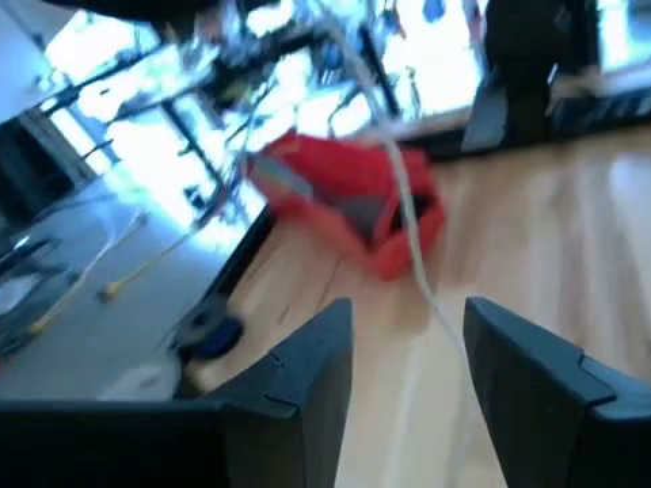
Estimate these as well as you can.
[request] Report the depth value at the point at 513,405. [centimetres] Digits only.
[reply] 7
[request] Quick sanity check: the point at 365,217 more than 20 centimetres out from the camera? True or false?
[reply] true
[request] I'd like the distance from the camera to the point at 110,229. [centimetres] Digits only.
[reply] 380
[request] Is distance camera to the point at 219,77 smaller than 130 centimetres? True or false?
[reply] false
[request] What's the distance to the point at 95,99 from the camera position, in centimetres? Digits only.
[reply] 279
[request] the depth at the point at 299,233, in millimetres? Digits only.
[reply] 622
